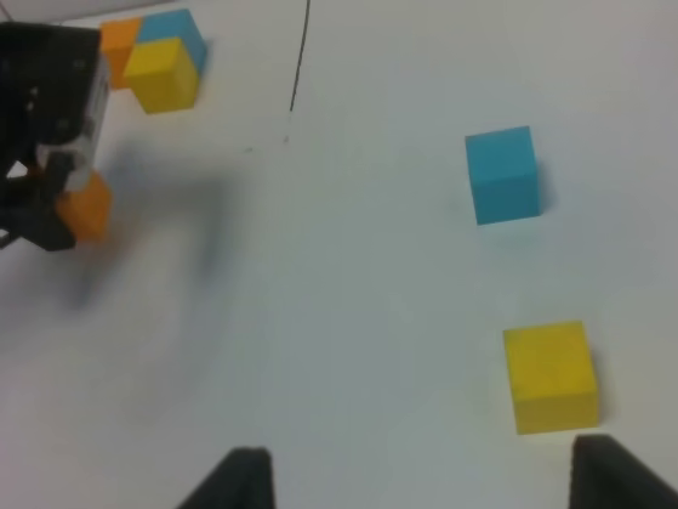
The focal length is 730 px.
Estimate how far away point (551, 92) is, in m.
0.52
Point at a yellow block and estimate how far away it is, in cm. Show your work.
Position in the image: (548, 357)
Opposite edges: (545, 326), (559, 428)
Size in the image = √((559 − 545)² + (428 − 326)²) = 103 px
Actual size ≈ 5.1 cm
Distance = focal length × actual size ÷ size in the image = 730 × 5.1 ÷ 103 = 36.1 cm
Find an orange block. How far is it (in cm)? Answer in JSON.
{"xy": [81, 209], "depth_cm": 40.6}
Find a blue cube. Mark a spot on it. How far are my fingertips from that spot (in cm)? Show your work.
Where the fingertips would meet: pixel (414, 484), depth ≈ 12.0 cm
Blue cube: pixel (500, 157), depth ≈ 43.9 cm
Ahead = object depth − fingertip depth = 43.9 − 12.0 = 31.9 cm
Right of the fingertips ≈ 6.4 cm
Down from the fingertips ≈ -11.4 cm
Distance = √(ahead² + right² + down²) = √(31.9² + 6.4² + (-11.4)²) = 34.5 cm
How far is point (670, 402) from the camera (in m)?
0.36
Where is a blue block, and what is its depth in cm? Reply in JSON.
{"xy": [165, 24], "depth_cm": 57.7}
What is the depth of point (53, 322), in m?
0.48
